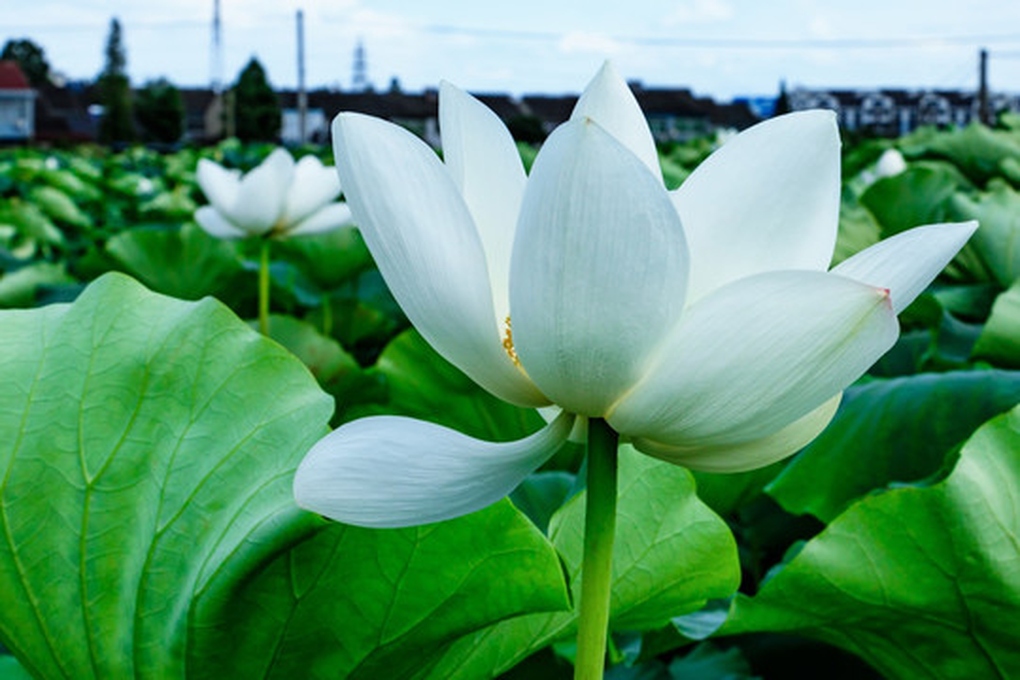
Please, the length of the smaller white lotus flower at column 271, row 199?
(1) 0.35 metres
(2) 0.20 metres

(2) 0.20 metres

